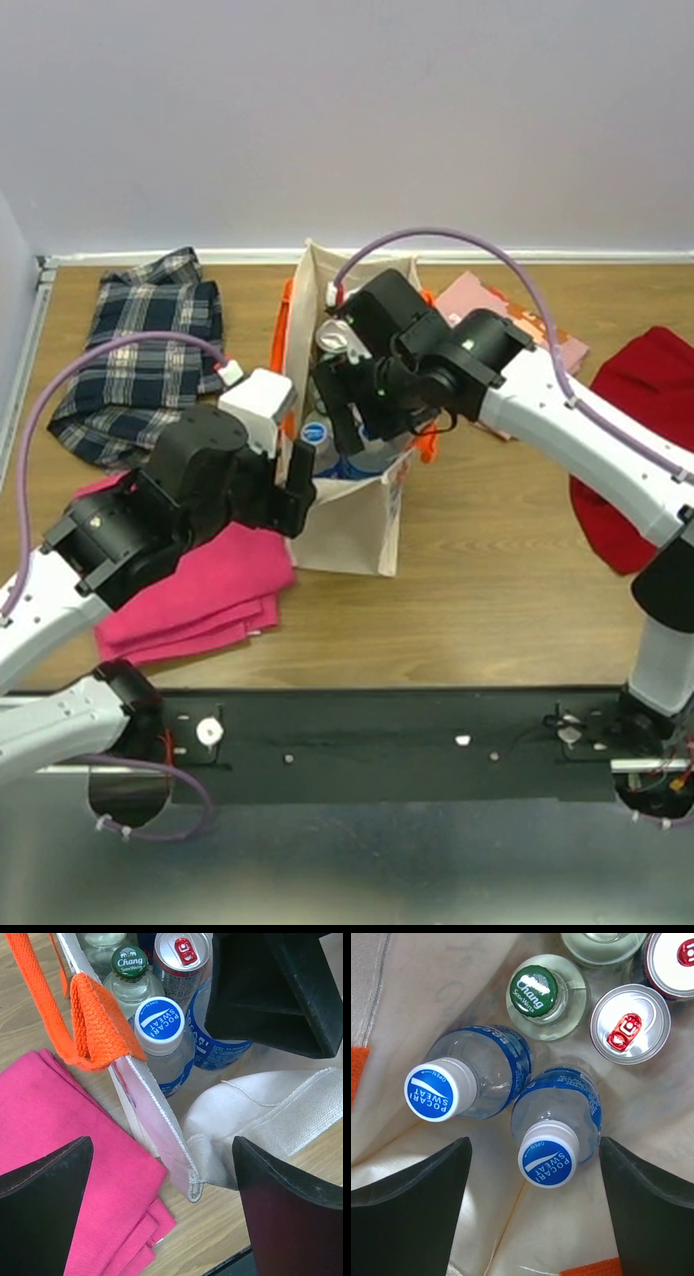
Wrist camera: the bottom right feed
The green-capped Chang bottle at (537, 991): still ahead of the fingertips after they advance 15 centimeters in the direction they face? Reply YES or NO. NO.
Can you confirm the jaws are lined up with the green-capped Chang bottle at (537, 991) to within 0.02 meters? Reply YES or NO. NO.
